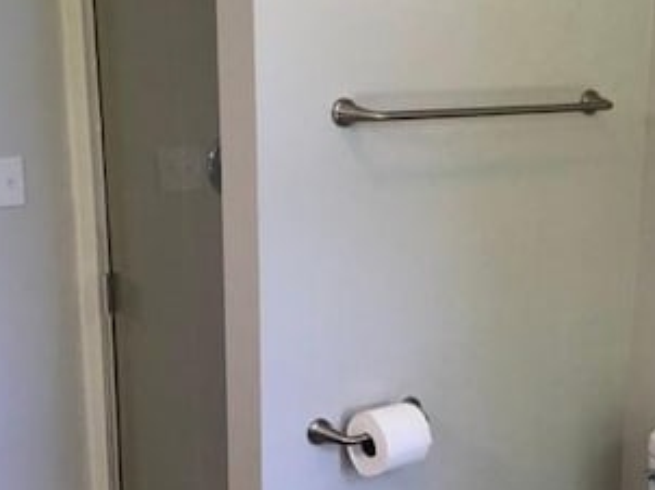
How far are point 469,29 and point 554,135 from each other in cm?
31

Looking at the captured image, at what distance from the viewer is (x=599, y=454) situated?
2424 millimetres

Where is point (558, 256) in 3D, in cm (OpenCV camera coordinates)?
(47, 2, 224)

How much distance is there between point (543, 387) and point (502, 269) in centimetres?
30

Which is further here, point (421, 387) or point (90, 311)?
point (90, 311)

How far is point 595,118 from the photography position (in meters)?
2.23

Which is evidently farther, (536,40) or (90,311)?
(90,311)

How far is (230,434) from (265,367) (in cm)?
19

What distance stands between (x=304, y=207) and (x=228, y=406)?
1.31 feet

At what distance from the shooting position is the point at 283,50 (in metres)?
1.80

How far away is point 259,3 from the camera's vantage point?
5.81ft

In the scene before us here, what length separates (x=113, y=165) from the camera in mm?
2651

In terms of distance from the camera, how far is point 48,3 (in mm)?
2582

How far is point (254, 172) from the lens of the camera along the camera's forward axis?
182 cm

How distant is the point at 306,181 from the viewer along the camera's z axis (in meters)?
1.87

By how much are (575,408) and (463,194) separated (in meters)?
0.60

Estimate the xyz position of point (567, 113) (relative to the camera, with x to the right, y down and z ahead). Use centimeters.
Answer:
(47, -26, 217)

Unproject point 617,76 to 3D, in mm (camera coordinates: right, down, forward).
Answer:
(591, -345, 2235)

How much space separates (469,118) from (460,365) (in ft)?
1.59

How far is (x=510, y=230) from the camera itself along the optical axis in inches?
85.1

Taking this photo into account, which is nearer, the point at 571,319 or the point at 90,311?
the point at 571,319
